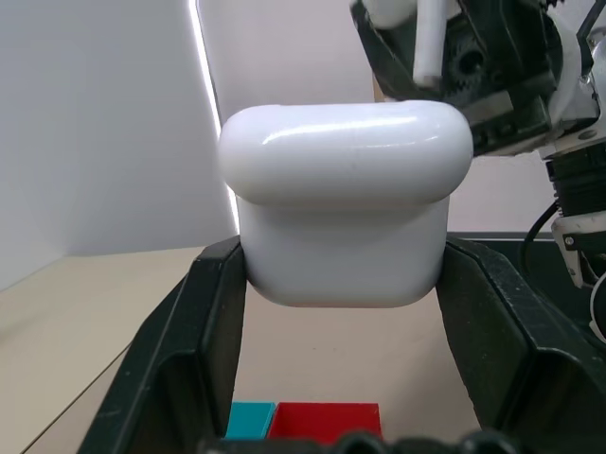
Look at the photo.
> I'm wondering whether the white case at [345, 203] is less wide than 11 centimetres.
a) No b) Yes
b
> Depth to the white case at [345, 203], please.
a) 7.5 centimetres b) 4.6 centimetres
a
